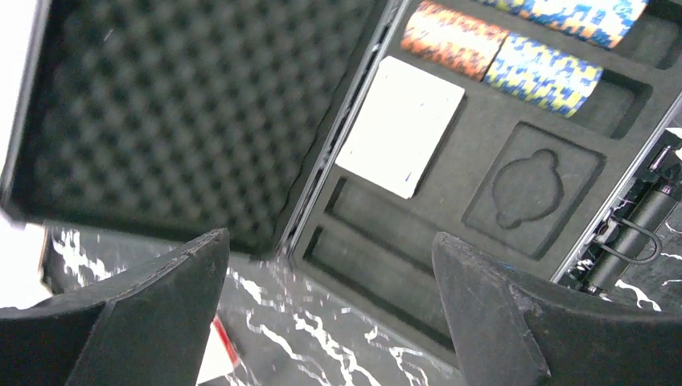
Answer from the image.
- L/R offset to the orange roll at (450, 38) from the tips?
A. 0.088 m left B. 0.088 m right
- B. 0.088 m right
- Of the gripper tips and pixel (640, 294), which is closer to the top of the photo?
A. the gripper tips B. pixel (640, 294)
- A. the gripper tips
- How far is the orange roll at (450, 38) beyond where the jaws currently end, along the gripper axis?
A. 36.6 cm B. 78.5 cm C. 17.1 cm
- C. 17.1 cm
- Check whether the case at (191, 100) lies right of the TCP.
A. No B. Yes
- A. No
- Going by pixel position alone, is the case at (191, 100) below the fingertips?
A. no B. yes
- A. no
